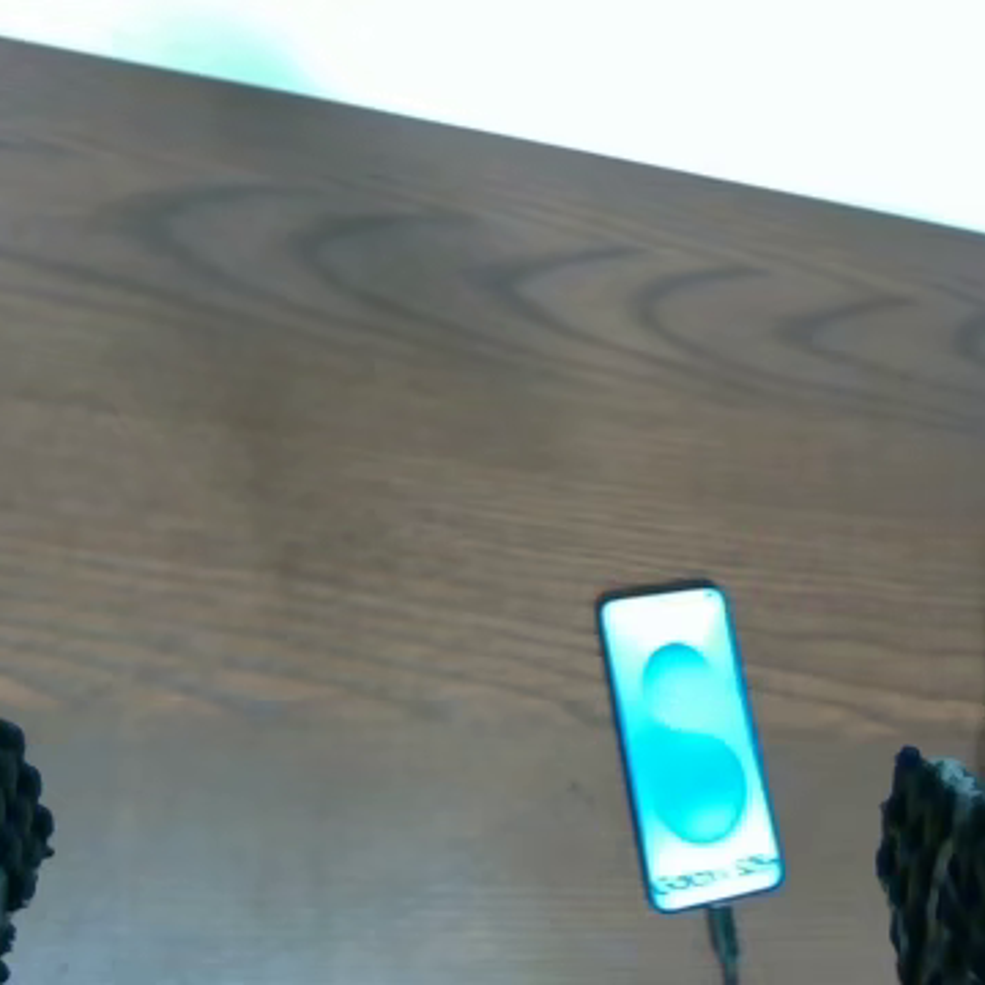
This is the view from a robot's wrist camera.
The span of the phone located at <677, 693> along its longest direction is 6.4 inches.
